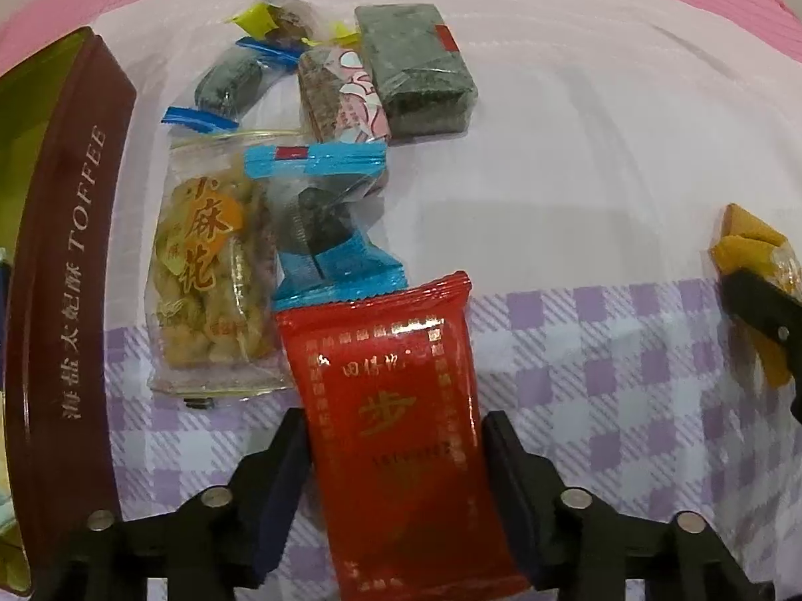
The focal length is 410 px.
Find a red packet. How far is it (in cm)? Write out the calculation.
Location: (384, 370)
Endpoints: (316, 471), (480, 436)
Size in pixels = sqrt((480 - 316)^2 + (471 - 436)^2) = 168 px
True size: about 4.7 cm
Distance = focal length * true size / size in pixels = 410 * 4.7 / 168 = 11.5 cm
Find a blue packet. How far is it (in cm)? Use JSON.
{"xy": [328, 259], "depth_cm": 11.8}
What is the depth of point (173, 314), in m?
0.12
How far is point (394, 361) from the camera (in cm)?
11.3
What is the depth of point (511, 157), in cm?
14.9
